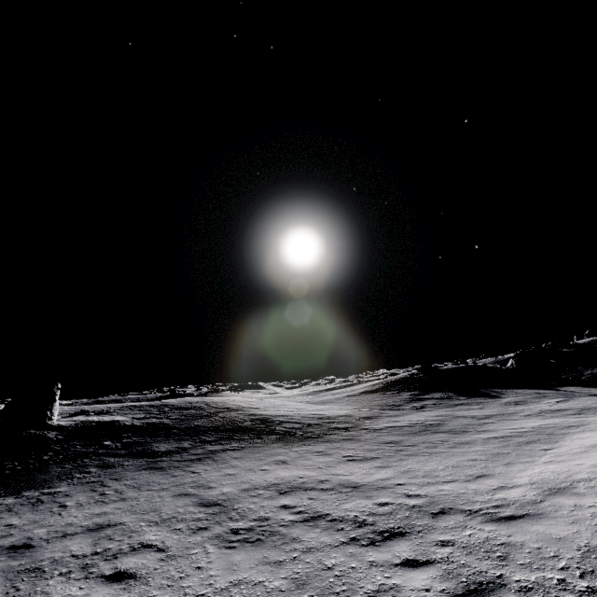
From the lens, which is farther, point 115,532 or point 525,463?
point 525,463

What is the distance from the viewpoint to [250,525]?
7.58 meters

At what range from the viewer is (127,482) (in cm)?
1193

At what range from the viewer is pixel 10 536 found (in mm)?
8336

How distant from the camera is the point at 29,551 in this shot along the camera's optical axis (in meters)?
7.39

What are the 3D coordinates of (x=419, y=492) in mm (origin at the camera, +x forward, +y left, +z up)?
(8242, -3336, -5345)

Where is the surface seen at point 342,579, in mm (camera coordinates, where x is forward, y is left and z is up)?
(5117, -760, -4821)

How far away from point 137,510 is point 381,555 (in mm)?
7618

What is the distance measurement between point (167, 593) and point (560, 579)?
6.31 m

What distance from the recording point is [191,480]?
11422 millimetres

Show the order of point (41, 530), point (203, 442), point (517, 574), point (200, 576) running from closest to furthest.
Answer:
point (517, 574), point (200, 576), point (41, 530), point (203, 442)

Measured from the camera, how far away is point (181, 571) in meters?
5.96

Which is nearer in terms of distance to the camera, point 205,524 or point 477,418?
point 205,524

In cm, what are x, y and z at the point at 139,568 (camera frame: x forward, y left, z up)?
(623, 332, -564)

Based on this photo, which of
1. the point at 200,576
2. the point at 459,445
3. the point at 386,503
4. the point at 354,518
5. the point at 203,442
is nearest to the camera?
the point at 200,576

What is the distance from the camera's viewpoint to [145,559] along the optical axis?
6555 millimetres

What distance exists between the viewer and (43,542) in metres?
7.79

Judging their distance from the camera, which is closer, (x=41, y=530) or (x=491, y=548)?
(x=491, y=548)

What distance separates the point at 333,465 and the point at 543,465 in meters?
6.60

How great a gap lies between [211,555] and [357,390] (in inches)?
1228

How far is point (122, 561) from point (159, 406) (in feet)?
76.4

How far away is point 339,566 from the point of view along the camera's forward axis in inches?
216

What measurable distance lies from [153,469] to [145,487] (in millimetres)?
2244
